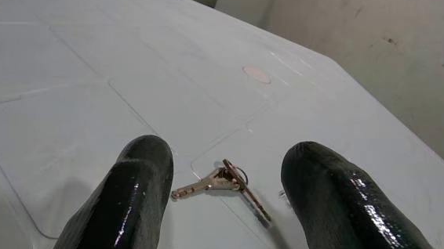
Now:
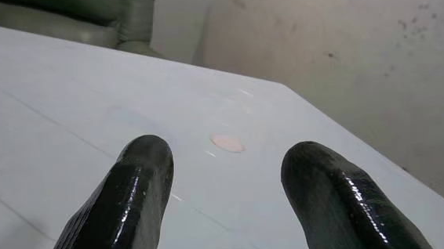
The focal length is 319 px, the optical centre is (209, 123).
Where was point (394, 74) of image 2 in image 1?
out of view
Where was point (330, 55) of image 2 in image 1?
[390, 40]
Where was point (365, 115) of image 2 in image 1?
[413, 104]
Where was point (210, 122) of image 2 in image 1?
[247, 59]
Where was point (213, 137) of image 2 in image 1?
[245, 68]
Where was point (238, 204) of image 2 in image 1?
[250, 109]
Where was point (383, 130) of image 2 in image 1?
[428, 121]
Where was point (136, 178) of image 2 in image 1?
on the gripper
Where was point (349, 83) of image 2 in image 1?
[403, 70]
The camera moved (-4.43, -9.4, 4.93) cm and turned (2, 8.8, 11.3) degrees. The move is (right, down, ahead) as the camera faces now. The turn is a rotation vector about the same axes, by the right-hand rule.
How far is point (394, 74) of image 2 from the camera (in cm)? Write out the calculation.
In image 1: out of view, so can't triangulate
Depth ~ 87.9 cm
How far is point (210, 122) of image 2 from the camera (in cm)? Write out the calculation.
In image 1: (247, 59)
Lens distortion: small
Without the rotation = (247, 59) rotated by (-2, -8.8, -11.3) degrees = (186, 69)
Disparity in y = 69 - 122 = -53 px
Pixels from centre = 69 - 123 = -54 px
Depth = (focal length * move down - pixels from centre * move ahead) / disparity = (319 * (-9.4) - (-54) * 4.93) / (-53) = (-2998.6 - (-266.22)) / (-53) = -2732.38 / (-53) = 51.6 cm
